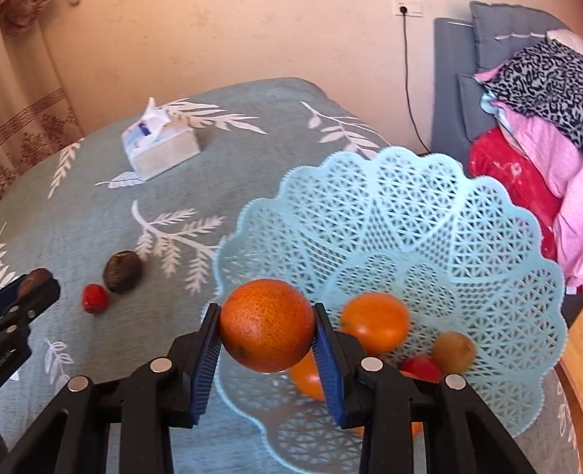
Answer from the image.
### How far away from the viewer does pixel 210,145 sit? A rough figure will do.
38cm

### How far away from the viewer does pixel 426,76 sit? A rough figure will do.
117cm

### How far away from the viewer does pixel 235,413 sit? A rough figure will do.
15cm

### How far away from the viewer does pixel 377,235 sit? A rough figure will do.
22cm

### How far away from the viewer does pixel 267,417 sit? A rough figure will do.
11cm

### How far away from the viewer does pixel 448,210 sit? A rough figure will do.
19cm

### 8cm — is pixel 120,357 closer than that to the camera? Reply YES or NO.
NO

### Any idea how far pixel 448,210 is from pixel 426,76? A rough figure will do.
140cm

